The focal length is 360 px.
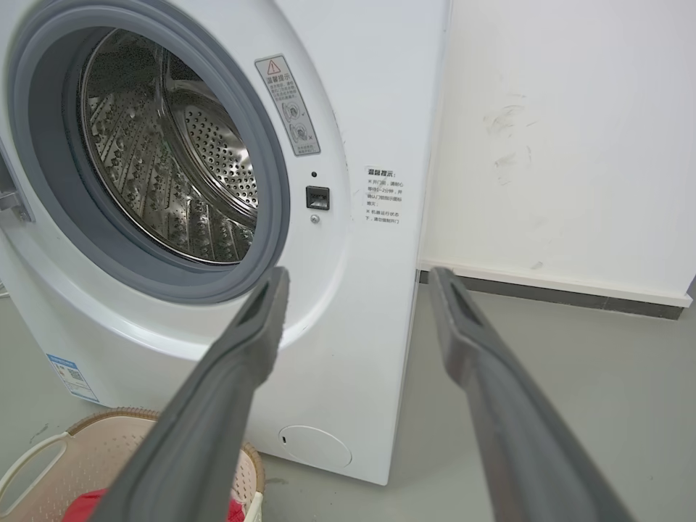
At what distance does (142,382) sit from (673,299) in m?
1.179

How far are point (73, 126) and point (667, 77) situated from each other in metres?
1.011

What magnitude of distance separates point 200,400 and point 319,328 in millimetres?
334

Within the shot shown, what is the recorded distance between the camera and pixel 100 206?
1.659ft

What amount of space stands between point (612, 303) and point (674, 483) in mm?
466

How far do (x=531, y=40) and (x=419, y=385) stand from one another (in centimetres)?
73.4

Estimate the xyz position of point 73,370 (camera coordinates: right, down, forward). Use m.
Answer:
(-0.482, 0.193, 0.616)

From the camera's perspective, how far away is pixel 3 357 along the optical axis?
2.628 feet

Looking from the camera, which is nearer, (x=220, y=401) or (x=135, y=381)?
(x=220, y=401)

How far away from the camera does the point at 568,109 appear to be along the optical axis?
726mm

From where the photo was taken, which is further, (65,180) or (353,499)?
(353,499)

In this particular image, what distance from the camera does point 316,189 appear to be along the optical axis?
33.1 cm

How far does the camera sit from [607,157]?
0.749 metres

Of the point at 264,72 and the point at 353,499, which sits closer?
the point at 264,72

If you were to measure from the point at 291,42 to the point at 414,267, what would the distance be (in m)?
0.211

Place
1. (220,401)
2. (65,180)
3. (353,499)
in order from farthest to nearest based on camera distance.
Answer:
(353,499) → (65,180) → (220,401)

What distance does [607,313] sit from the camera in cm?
91.4

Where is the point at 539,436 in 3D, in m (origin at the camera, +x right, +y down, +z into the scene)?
(0.034, 0.031, 0.062)

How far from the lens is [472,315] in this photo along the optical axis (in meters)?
0.091

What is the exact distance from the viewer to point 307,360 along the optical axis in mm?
433

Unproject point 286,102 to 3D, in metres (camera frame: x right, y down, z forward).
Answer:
(-0.052, -0.135, 0.299)

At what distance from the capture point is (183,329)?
497mm

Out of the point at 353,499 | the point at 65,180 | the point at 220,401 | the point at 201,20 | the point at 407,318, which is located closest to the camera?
the point at 220,401
